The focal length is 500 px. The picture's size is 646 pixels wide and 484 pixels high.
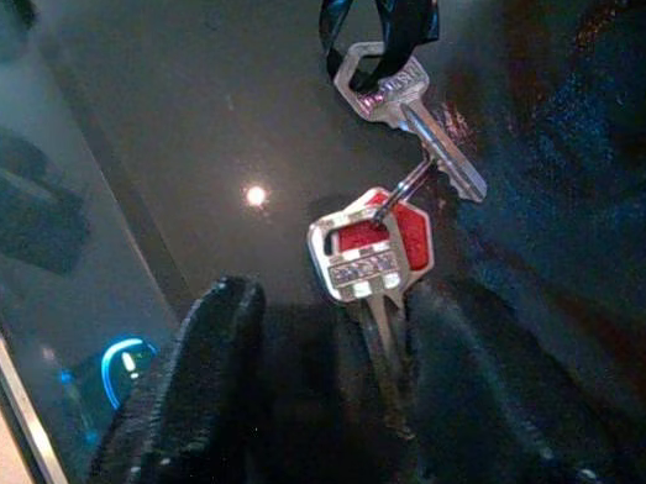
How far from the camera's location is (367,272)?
0.352ft

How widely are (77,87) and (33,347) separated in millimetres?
64

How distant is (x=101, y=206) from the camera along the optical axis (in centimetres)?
11.4

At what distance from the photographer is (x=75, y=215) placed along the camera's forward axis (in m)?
0.113

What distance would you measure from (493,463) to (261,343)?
43 mm

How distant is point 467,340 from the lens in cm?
7.5

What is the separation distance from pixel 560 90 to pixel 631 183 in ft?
0.097

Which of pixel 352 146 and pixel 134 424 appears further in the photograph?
pixel 352 146

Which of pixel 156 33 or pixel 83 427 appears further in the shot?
pixel 156 33

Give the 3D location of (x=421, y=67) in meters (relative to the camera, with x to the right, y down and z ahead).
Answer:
(0.025, -0.045, 0.129)

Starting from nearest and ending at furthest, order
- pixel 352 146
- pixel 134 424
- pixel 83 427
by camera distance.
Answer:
pixel 134 424 < pixel 83 427 < pixel 352 146

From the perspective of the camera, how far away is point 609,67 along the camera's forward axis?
0.136 m

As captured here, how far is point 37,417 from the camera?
0.095 meters

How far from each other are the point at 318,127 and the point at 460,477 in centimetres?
8.3

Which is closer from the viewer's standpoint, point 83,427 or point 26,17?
point 83,427

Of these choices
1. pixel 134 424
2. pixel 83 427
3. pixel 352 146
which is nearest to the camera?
pixel 134 424

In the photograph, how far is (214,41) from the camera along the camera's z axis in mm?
129

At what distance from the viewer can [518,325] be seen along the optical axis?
79mm

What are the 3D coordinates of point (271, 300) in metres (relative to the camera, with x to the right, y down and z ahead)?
(-0.012, 0.013, 0.112)

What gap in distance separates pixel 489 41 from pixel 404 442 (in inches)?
4.08

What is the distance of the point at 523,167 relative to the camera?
128mm

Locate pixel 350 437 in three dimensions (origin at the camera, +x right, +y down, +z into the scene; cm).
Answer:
(0.5, 4.0, 10.4)

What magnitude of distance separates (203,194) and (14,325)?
49 millimetres
